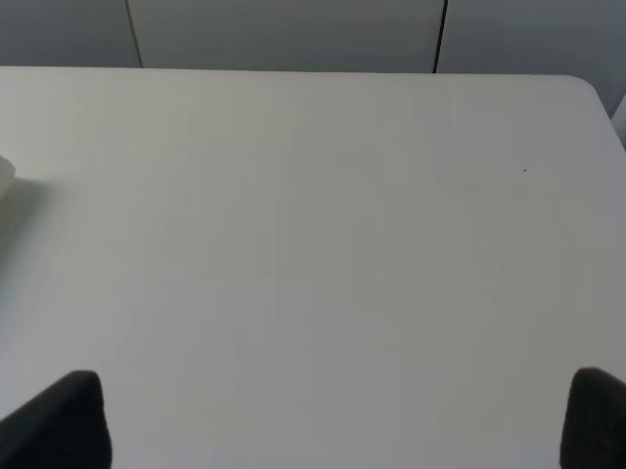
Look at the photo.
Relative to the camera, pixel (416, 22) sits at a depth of 30.5 inches.
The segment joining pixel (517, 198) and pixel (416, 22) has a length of 13.8 inches.
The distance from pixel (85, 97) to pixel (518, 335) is 19.4 inches.
